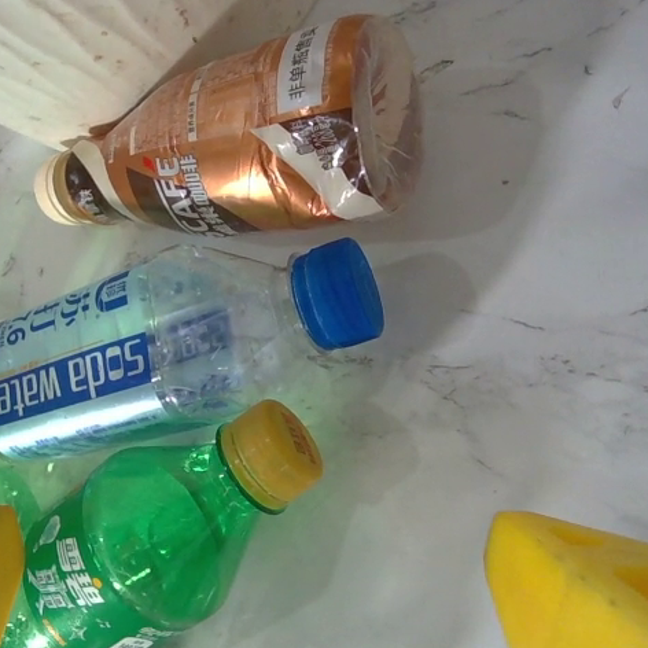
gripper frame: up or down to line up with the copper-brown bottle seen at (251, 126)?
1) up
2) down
1
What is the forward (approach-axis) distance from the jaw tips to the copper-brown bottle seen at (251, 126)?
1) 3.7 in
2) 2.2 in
1
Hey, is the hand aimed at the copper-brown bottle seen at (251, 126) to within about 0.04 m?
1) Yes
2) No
2
